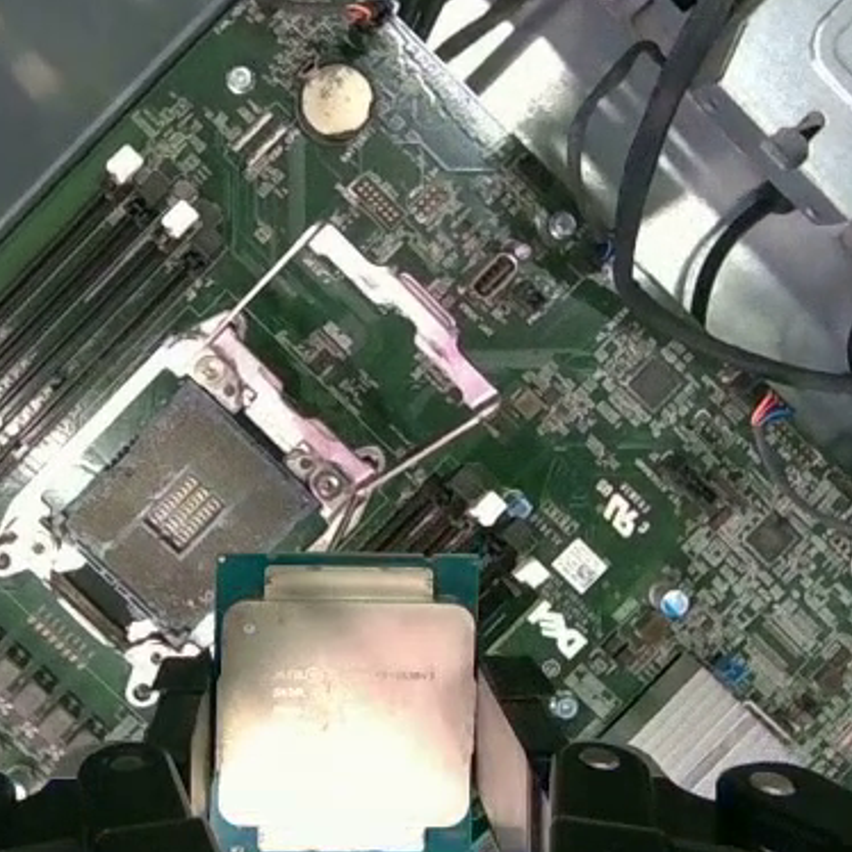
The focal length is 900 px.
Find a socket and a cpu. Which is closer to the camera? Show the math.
Socket: pixel (181, 500), depth ≈ 26.0 cm
Cpu: pixel (345, 700), depth ≈ 14.6 cm
Depths: 14.6 < 26.0
Closer to the camera: cpu
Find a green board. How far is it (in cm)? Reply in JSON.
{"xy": [274, 190], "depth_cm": 25.9}
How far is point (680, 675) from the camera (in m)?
0.262
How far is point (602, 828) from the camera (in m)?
0.092
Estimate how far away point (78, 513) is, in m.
0.258
